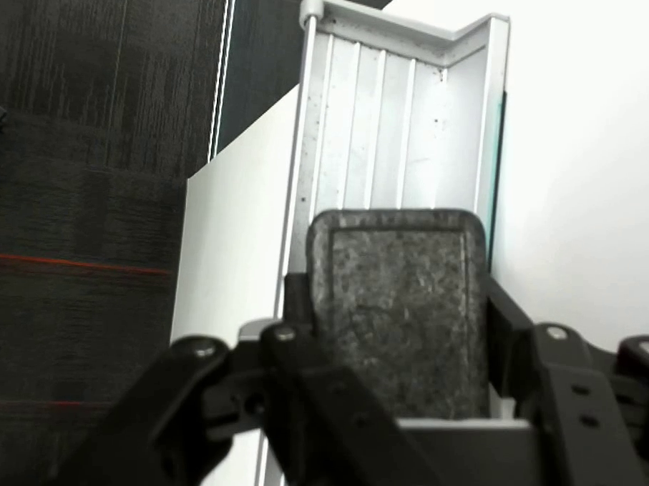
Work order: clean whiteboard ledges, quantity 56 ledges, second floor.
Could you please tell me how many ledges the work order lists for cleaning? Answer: 56 ledges
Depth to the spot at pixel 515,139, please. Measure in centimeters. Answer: approx. 19.2 centimeters
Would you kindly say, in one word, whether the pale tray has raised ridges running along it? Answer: Yes
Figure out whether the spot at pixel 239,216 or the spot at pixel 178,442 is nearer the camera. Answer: the spot at pixel 178,442
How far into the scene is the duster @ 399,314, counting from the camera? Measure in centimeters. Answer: approx. 14.6 centimeters
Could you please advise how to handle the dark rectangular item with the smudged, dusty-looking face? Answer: Hold it by its sides
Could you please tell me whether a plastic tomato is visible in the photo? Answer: No, there isn't one
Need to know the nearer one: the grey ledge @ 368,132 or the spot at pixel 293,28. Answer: the grey ledge @ 368,132
